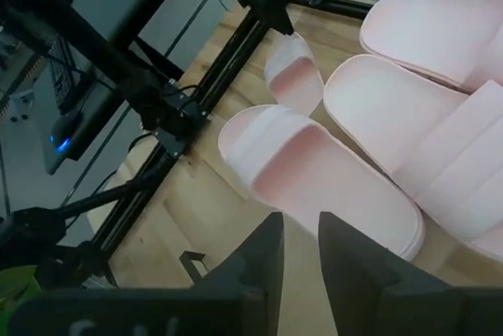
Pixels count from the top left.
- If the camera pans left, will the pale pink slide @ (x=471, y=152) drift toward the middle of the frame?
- no
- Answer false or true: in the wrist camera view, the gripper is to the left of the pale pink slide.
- true
